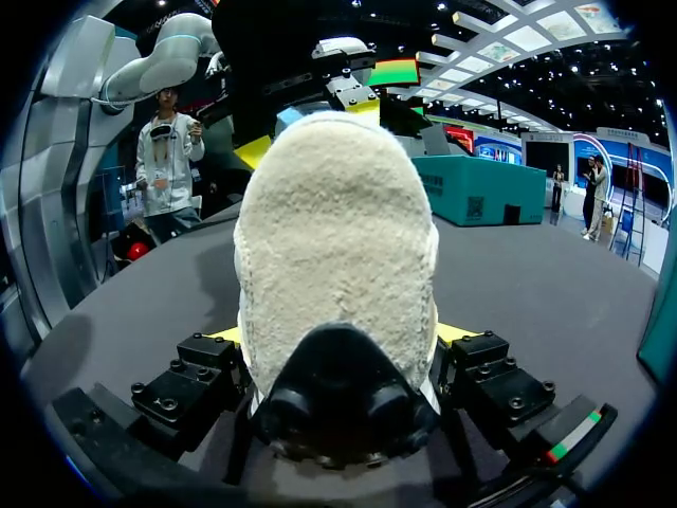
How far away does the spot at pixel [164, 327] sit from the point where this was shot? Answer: approx. 5.6 inches
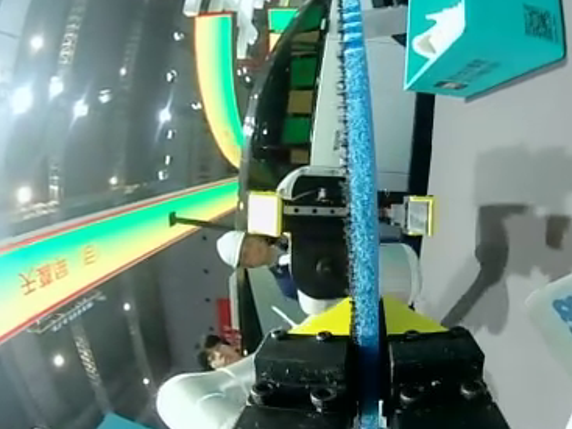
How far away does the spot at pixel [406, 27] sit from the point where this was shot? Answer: approx. 27.8 inches
